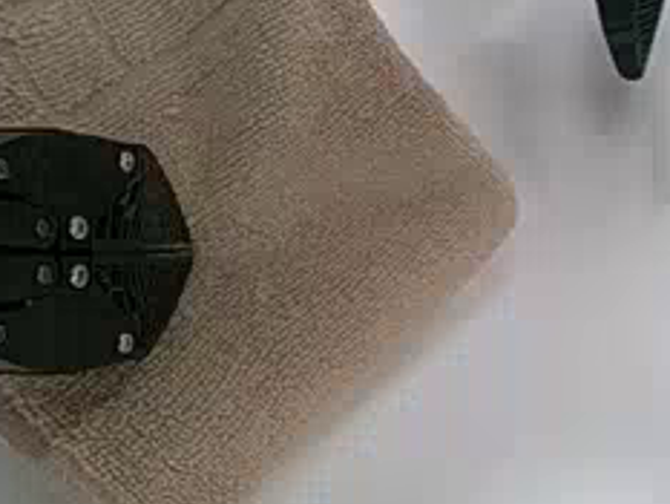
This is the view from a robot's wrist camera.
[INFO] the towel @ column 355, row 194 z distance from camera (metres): 0.254
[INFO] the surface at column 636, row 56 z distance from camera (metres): 0.275
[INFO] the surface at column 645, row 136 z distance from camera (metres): 0.375
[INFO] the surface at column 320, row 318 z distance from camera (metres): 0.234
